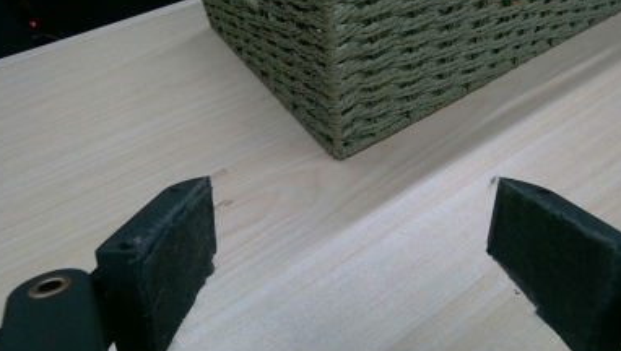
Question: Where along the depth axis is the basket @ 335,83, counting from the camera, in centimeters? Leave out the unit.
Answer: 19.2

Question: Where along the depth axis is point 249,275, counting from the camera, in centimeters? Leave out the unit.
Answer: 18.8

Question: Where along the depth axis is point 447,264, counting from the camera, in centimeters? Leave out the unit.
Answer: 17.8

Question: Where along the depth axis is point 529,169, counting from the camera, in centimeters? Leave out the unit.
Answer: 20.9

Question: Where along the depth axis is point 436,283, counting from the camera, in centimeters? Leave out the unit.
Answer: 17.2

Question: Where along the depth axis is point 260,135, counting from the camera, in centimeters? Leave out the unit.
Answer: 25.9

